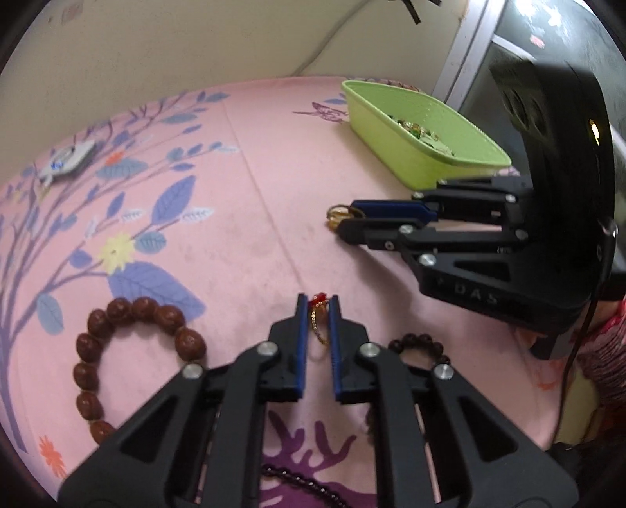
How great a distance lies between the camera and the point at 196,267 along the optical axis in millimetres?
128

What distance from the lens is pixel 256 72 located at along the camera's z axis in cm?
30.0

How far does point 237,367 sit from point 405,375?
2.09 inches

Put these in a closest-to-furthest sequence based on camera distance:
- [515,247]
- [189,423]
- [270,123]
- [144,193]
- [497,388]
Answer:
[189,423] → [515,247] → [497,388] → [144,193] → [270,123]

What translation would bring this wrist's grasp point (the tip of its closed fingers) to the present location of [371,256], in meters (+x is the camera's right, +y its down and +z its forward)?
(0.036, -0.029, 0.023)

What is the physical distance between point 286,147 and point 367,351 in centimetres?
19.3

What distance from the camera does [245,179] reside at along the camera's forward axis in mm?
177

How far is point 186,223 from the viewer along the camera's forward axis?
145 millimetres

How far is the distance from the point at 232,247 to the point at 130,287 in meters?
0.071

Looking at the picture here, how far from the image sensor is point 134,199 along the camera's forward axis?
0.487ft

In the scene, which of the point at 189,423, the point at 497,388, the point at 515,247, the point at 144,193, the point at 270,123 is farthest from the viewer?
the point at 270,123

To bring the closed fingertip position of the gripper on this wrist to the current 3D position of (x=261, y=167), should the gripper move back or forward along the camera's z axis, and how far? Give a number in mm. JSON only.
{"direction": "forward", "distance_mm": 59}

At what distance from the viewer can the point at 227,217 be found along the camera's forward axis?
0.502ft

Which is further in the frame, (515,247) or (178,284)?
(178,284)

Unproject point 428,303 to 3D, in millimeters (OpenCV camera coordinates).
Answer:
(72, 36, 141)

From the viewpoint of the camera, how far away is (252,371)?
0.067m

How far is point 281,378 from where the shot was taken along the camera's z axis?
0.226 feet

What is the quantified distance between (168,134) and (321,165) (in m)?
0.176

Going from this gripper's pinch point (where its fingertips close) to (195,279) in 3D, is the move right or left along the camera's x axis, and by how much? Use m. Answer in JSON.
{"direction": "left", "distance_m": 0.068}

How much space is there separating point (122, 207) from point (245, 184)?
0.343 ft

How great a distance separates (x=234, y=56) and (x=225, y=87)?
0.054 meters

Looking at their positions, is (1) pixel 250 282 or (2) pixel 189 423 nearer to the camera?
(2) pixel 189 423

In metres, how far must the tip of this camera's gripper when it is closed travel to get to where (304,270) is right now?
0.024

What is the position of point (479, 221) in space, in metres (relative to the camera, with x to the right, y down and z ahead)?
(0.105, -0.017, 0.129)

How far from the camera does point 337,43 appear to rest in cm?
30.3

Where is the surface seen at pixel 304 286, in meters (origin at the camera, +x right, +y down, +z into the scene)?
(-0.007, 0.022, 0.134)

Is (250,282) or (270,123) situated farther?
(270,123)
